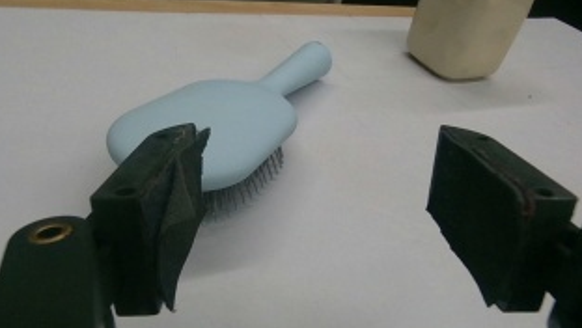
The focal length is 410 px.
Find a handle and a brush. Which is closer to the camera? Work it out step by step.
Handle: pixel (306, 66), depth ≈ 30.7 cm
Brush: pixel (243, 110), depth ≈ 21.4 cm
Comparison: 21.4 < 30.7
Closer to the camera: brush
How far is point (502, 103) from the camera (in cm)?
37.9
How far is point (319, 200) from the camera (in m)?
0.23
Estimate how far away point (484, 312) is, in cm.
19.3
